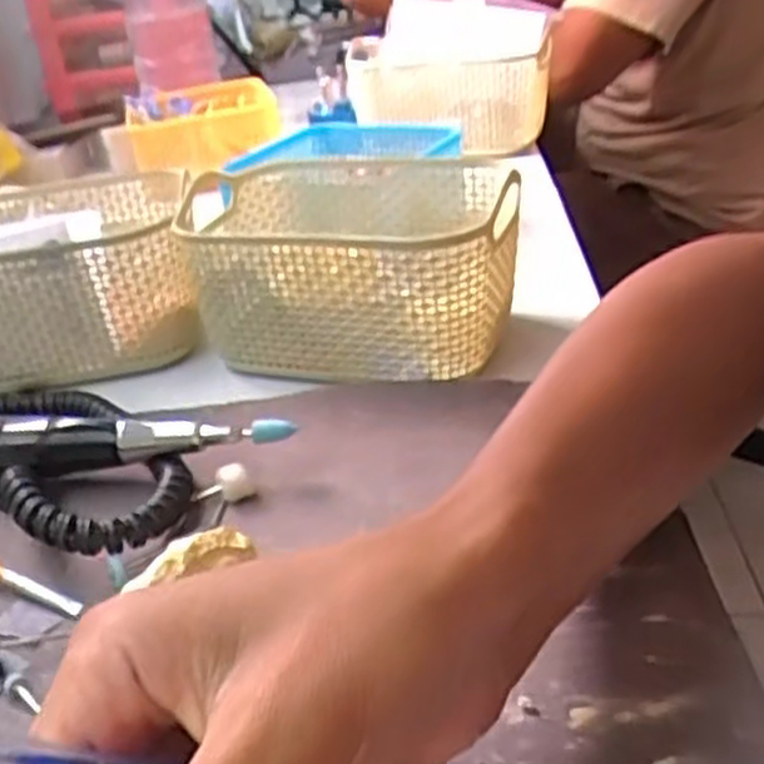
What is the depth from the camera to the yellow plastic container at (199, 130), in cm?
86.6
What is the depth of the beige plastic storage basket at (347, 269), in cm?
48.8
